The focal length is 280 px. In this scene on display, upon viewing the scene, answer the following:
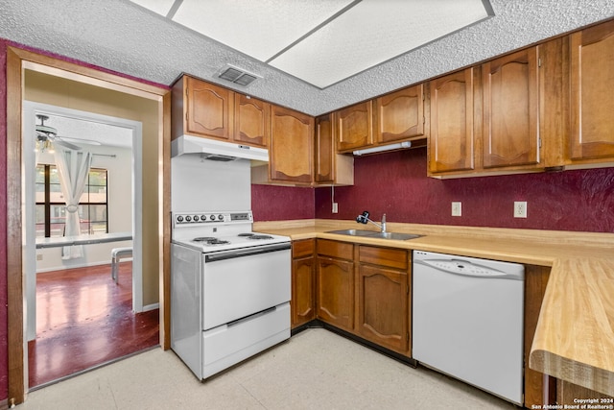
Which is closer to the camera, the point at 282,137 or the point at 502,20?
the point at 502,20

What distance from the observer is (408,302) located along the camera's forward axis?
2.01 m

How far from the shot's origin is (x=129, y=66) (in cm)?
201

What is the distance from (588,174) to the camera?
1.84 m

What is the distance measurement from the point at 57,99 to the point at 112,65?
1.10 metres

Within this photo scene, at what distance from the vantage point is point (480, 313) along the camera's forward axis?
1.68 meters

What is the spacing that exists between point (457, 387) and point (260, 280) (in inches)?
59.4

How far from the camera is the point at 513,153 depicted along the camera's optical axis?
6.12 feet

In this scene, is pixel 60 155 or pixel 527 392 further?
pixel 60 155

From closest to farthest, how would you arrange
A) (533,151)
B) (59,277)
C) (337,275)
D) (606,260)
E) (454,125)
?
1. (606,260)
2. (533,151)
3. (454,125)
4. (337,275)
5. (59,277)

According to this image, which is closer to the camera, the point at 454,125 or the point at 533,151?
the point at 533,151

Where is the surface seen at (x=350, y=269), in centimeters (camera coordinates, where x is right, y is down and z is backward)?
(37, 55, -238)

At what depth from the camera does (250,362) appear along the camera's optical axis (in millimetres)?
2139

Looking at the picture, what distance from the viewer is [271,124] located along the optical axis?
2.76 m

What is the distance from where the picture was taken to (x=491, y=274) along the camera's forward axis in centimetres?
163

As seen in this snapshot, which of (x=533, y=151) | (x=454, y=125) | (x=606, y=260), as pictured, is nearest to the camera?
(x=606, y=260)

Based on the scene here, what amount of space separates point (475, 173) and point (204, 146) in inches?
79.8

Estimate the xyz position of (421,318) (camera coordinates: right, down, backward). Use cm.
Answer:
(79, 78, -194)

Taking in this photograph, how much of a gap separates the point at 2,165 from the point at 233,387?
1.97m

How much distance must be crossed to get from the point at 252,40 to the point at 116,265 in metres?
4.00

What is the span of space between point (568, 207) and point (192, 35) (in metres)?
2.66

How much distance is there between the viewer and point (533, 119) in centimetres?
179

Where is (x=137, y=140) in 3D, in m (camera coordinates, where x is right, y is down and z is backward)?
(-1.87, -0.71, -3.09)
